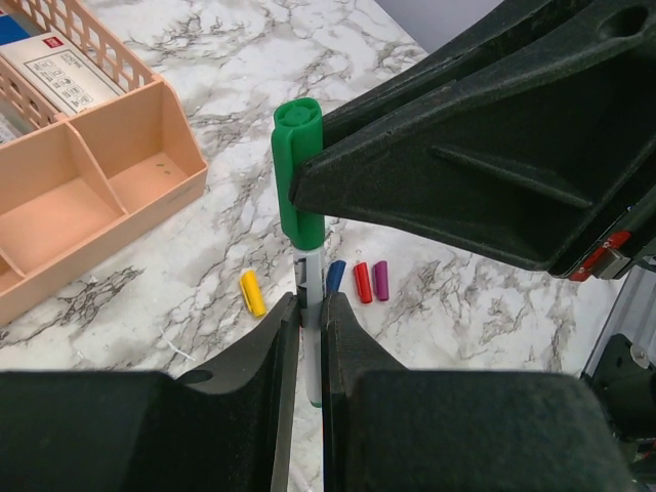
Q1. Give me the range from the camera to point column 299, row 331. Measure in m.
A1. about 0.136 meters

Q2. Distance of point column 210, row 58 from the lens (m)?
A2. about 0.470 meters

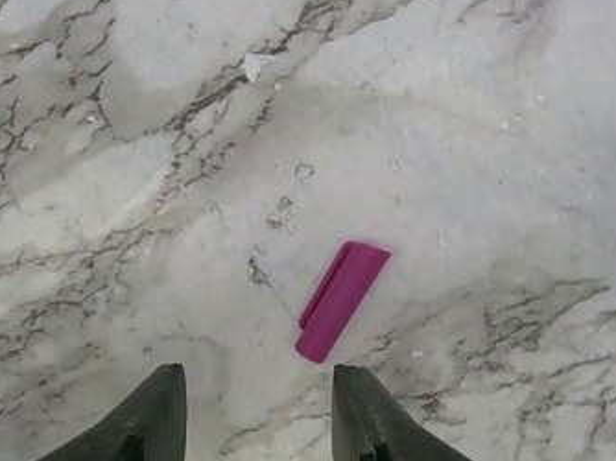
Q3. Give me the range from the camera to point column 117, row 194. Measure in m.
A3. about 0.240 meters

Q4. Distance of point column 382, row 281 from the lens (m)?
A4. about 0.234 meters

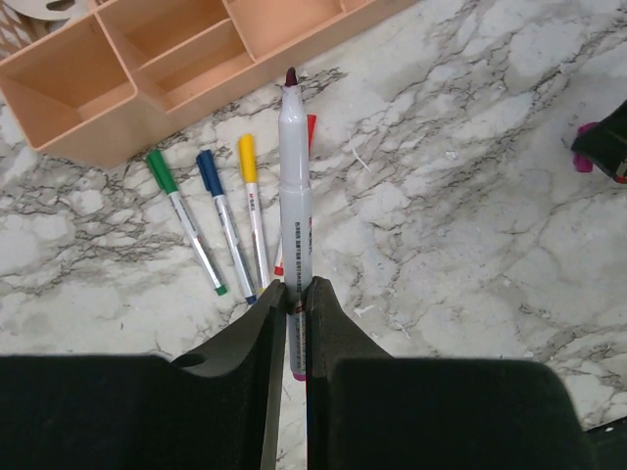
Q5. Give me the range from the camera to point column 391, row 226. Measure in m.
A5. about 0.339 meters

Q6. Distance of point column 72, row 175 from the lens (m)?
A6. about 0.345 meters

